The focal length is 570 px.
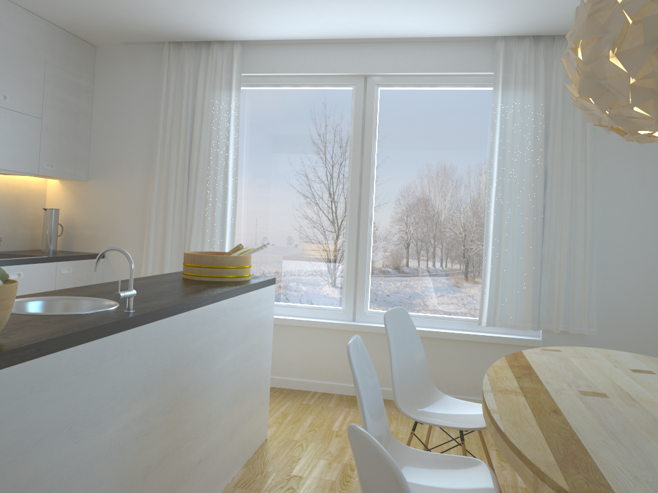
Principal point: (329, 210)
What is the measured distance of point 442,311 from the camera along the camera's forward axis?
4.29 m

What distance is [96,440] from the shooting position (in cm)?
166

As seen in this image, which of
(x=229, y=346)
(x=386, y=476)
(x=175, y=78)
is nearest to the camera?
(x=386, y=476)

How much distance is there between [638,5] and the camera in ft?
5.41

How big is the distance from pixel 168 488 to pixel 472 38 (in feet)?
11.6

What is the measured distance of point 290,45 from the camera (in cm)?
451

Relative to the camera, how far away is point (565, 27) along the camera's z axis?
3.88 metres

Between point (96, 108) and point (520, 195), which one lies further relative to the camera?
point (96, 108)

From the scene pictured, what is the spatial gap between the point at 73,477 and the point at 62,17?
3601mm

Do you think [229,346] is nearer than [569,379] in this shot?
No

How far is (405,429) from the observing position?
3636 mm

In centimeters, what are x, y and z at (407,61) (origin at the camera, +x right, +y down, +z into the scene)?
(59, -114, 432)

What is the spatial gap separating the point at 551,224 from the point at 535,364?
1.82 m

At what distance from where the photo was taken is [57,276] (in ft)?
13.7

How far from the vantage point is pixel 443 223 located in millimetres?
4315

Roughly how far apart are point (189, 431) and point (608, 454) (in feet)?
5.10

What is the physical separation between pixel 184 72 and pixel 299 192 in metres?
1.35

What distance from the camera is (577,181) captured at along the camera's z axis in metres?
3.99

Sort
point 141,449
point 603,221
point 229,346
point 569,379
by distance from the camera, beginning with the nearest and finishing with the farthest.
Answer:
1. point 141,449
2. point 569,379
3. point 229,346
4. point 603,221

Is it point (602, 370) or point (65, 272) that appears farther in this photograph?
point (65, 272)

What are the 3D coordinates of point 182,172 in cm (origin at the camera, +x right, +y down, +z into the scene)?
(-118, -31, 458)

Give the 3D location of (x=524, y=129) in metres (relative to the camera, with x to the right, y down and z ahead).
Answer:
(1.40, -0.58, 4.07)

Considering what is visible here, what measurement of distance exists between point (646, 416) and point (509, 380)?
478 mm
